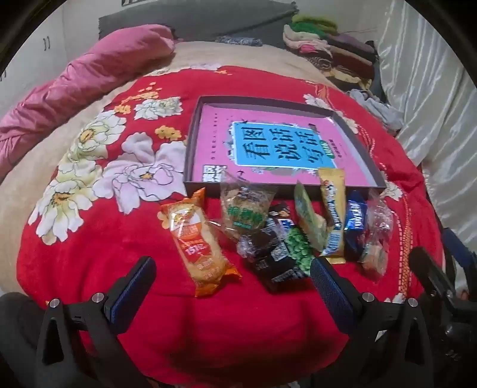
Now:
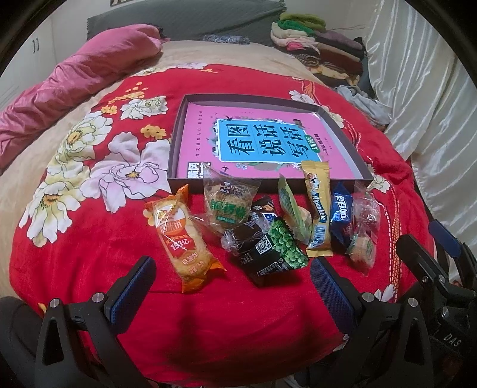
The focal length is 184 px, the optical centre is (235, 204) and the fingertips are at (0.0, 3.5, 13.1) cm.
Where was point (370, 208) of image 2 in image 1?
[383, 216]
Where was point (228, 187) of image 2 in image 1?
[246, 193]
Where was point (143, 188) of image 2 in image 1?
[157, 190]
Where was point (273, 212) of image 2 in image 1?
[289, 218]
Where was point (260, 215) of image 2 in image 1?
[276, 221]
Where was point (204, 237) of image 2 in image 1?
[219, 242]
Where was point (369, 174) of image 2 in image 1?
[383, 182]
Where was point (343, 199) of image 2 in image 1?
[358, 207]
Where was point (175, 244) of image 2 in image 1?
[191, 248]
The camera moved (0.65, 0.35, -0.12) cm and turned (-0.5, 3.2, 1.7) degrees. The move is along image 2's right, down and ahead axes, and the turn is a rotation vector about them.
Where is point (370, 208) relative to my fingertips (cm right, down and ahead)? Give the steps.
Match in image 1: (383, 216)
Lens distortion: too large to triangulate
Depth by eye ≈ 20.0 cm
Right of the camera ≈ 18.4 cm
Down from the camera ≈ 0.5 cm
Offset = (right, down, depth) - fingertips = (18.4, 0.5, 20.0) - (0.0, 3.5, 13.1) = (18.4, -3.0, 6.9) cm
Between the fingers? no
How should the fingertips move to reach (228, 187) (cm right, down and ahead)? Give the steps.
Match in image 1: (246, 193)
Lens distortion: small
Without the rotation = (246, 193) rotated by (0.5, -3.2, -1.7) degrees = (235, 191)
Shift in x = 235 - 228 = 7 px, too small to triangulate
Depth by eye ≈ 17.9 cm
Right of the camera = (x - centre x) · depth / focal length = (228 - 235) · 17.9 / 184 = -0.7 cm
Down from the camera = (y - centre y) · depth / focal length = (187 - 204) · 17.9 / 184 = -1.7 cm
Offset = (right, down, depth) - fingertips = (-0.7, -1.7, 17.9) - (0.0, 3.5, 13.1) = (-0.7, -5.2, 4.8) cm
Between the fingers? no
